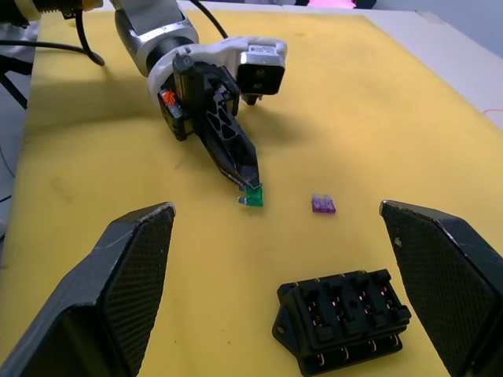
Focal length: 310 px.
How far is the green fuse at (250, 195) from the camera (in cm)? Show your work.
True size ≈ 1.8 cm
Edge pixels: (239, 196), (262, 195)
Size in pixels = √((262 - 239)² + (196 - 195)²) = 23 px
Distance from the camera = focal length · true size / size in pixels = 310 · 1.8 / 23 = 24.3 cm
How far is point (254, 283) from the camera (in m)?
0.197
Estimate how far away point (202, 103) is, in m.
0.234
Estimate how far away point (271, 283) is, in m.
0.200
